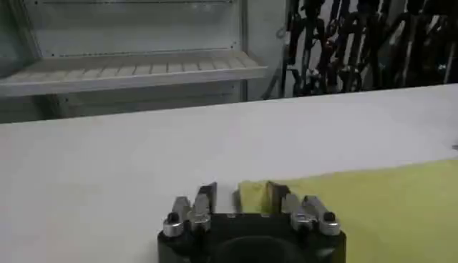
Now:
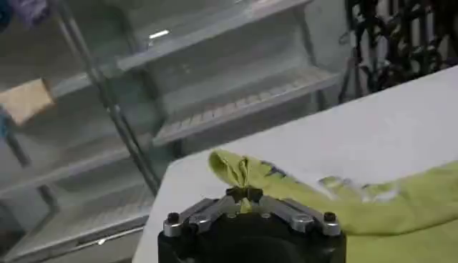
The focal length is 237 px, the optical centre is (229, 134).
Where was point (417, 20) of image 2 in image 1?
[352, 36]
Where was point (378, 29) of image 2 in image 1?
[316, 32]
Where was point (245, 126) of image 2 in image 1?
[150, 102]
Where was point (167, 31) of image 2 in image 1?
out of view
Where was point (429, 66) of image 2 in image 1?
[351, 88]
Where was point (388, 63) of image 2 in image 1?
[317, 73]
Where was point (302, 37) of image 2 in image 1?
[239, 15]
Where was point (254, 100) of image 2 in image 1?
[159, 71]
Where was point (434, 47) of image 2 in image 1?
[358, 71]
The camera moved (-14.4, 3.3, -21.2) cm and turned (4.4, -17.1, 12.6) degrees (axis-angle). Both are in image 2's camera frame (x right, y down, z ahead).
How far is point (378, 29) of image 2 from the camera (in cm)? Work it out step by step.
Same point in image 1: (316, 32)
Lens distortion: small
With the camera's turn undone = (316, 32) rotated by (-4.4, 17.1, -12.6) degrees = (376, 12)
Parallax in y = 12 - 29 = -17 px
Pixels from centre = 12 - 134 = -122 px
Depth = (focal length * move down - pixels from centre * move ahead) / parallax = (237 * 3.3 - (-122) * (-21.2)) / (-17) = (782.1 - 2586.4) / (-17) = -1804.3 / (-17) = 106.1 cm
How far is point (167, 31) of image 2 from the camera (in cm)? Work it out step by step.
Same point in image 1: out of view, so can't triangulate
Depth ~ 129.7 cm
